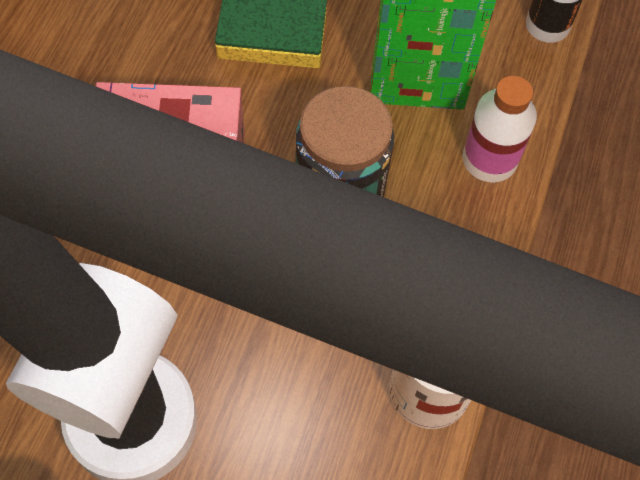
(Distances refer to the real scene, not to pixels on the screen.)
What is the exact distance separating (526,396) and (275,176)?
0.398ft

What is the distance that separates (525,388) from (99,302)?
308 millimetres

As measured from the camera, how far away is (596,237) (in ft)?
6.247

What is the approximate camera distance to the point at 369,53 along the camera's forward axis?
95.6 cm

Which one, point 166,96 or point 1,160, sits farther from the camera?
point 166,96

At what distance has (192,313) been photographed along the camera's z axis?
834 millimetres

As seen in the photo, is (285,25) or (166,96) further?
(285,25)

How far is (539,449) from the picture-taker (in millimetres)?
1721

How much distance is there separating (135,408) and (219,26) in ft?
1.348

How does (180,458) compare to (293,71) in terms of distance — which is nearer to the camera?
(180,458)

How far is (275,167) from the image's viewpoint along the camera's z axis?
36.5 cm

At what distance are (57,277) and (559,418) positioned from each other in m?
0.296

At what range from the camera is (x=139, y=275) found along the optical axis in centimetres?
84.7

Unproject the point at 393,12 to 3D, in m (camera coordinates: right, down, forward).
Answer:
(0.061, -0.188, 0.807)

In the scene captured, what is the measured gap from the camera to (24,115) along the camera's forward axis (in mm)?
357

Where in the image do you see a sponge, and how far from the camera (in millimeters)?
(272, 31), 929 millimeters

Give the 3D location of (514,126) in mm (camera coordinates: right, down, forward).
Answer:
(164, -95, 822)

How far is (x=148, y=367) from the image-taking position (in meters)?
0.624
